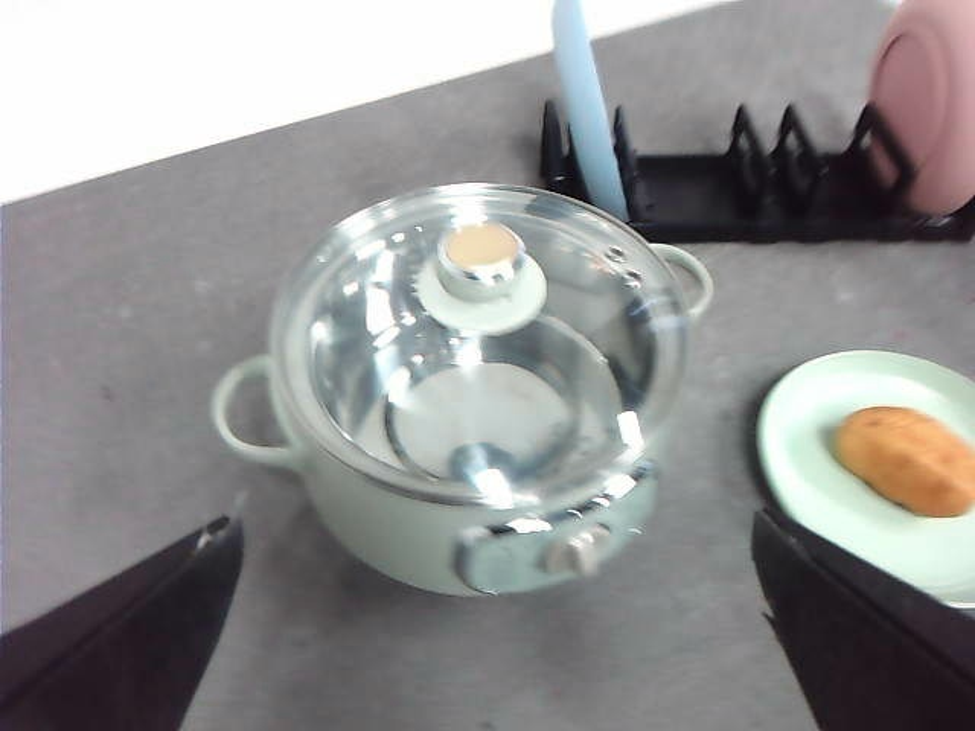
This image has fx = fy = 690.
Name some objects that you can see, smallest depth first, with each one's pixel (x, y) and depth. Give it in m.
- brown bread roll: [907, 456]; 0.461 m
- glass pot lid: [474, 459]; 0.465 m
- light blue plate: [575, 60]; 0.513 m
- light green plate: [799, 419]; 0.537 m
- pink plate: [923, 75]; 0.577 m
- black dish rack: [795, 191]; 0.659 m

